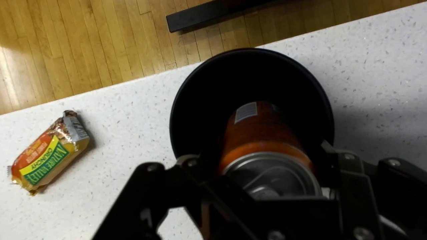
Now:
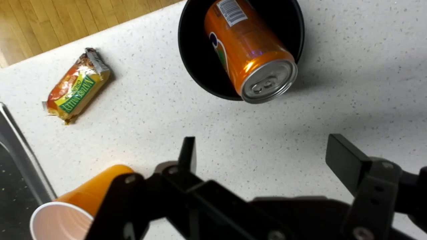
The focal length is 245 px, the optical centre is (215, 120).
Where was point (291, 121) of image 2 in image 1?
hidden
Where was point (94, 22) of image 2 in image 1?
[105, 62]
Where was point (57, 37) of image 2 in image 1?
[68, 73]
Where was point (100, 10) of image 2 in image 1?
[113, 50]
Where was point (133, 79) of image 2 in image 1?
[116, 149]
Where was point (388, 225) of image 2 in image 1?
on the gripper
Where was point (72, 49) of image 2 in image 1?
[52, 109]
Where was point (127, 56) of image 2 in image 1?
[112, 122]
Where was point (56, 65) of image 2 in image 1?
[31, 124]
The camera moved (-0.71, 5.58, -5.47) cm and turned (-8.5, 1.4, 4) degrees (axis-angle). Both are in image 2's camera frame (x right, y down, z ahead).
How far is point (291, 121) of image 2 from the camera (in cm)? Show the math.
Same point in image 1: hidden, so can't triangulate
Depth ≈ 31.5 cm
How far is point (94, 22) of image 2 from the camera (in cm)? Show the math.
Same point in image 1: (105, 62)
Lens distortion: small
Without the rotation = (105, 62) rotated by (8.5, -1.4, -4) degrees = (87, 30)
Parallax in y = 30 - 22 = 8 px, too small to triangulate
Depth ≈ 126.7 cm
